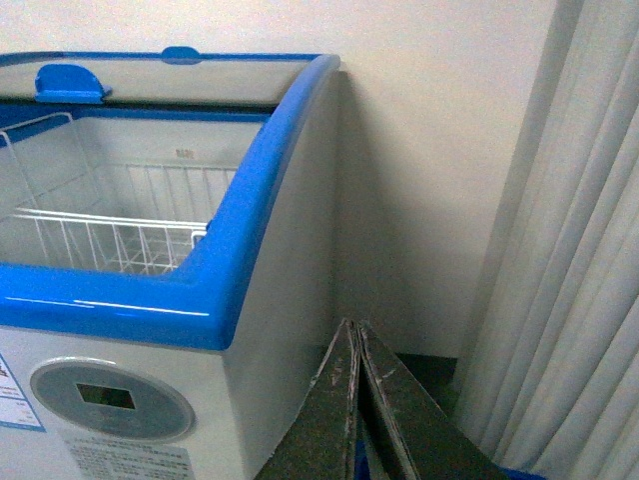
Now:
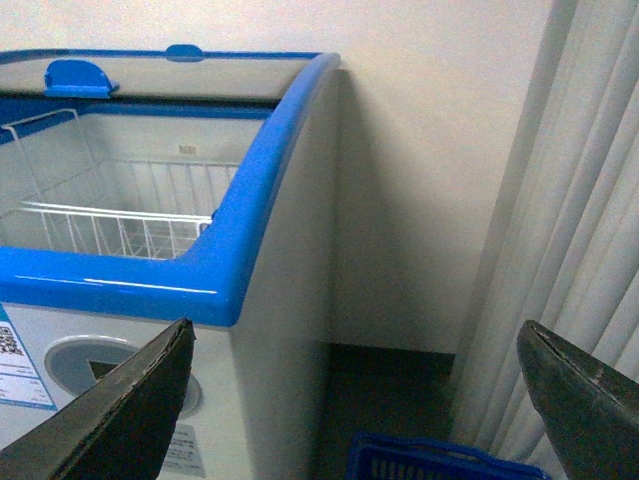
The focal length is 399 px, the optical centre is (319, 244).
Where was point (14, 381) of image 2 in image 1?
[0, 402]
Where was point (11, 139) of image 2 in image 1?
[4, 144]
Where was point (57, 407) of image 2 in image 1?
[45, 428]
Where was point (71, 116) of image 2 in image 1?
[65, 120]
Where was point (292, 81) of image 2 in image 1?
[290, 84]
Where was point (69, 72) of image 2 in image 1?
[60, 77]
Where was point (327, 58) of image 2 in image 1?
[327, 60]
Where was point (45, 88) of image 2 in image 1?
[35, 93]
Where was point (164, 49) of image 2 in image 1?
[160, 51]
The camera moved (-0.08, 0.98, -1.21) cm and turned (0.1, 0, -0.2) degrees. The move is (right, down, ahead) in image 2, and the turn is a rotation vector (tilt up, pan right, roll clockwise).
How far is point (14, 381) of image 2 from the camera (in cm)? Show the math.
In image 1: (0, 402)
Lens distortion: small
With the camera's turn undone = (0, 402) rotated by (-0.1, 0, 0.2) degrees = (-1, 402)
Disparity in y = 402 - 381 = 21 px
Pixels from centre = 402 - 244 = 158 px
Depth = (focal length * move down - pixels from centre * move ahead) / disparity = (399 * 0.98 - 158 * (-1.21)) / 21 = (391.02 - (-191.18)) / 21 = 582.2 / 21 = 27.7 cm
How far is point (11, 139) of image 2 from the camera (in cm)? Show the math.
In image 1: (4, 144)
Lens distortion: small
With the camera's turn undone = (4, 144) rotated by (-0.1, 0, 0.2) degrees = (4, 144)
Disparity in x = 4 - 11 = -7 px, too small to triangulate
Depth by eye ~ 58.5 cm
